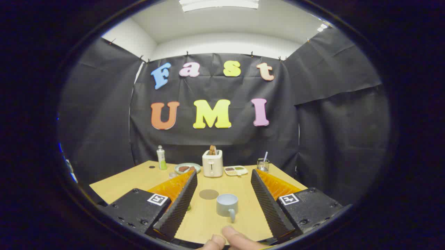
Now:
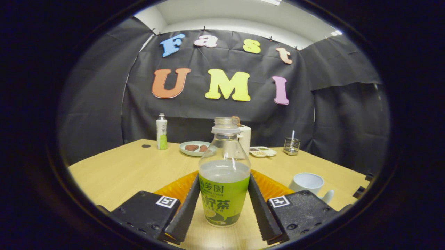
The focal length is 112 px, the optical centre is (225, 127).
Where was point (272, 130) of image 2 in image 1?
[253, 149]
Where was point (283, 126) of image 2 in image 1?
[265, 145]
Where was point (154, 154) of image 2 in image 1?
[157, 173]
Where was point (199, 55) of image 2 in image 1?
[184, 87]
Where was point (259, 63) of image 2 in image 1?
[239, 86]
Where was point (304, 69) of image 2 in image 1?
[287, 82]
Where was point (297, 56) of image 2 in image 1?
[280, 69]
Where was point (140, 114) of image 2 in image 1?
[146, 141]
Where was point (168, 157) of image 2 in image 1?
[166, 175]
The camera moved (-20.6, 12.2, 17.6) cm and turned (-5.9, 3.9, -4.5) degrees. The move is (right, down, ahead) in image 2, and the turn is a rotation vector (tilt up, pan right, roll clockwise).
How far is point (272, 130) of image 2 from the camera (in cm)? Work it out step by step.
In image 1: (253, 149)
Lens distortion: too large to triangulate
Depth ≈ 85.9 cm
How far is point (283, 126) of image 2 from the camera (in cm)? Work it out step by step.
In image 1: (265, 145)
Lens distortion: too large to triangulate
Depth ≈ 87.3 cm
